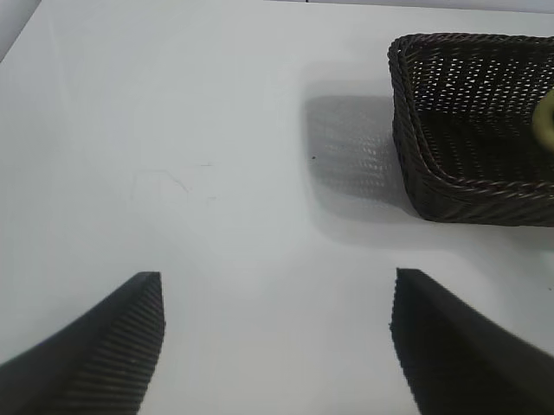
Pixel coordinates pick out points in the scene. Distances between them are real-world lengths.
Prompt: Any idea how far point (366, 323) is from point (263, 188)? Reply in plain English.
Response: Somewhere around 16.3 cm.

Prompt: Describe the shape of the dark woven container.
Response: It is roughly rectangular with an open top.

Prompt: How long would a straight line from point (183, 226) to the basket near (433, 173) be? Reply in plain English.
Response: It's about 22.1 cm.

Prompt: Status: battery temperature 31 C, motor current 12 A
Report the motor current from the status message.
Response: The motor current is 12 A.

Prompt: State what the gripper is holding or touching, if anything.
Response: Nothing

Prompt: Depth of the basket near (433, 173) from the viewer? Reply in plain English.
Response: Depth: 34.6 cm.

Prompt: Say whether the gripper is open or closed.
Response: It is open

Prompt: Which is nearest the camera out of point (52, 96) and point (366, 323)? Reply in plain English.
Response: Closer: point (366, 323)

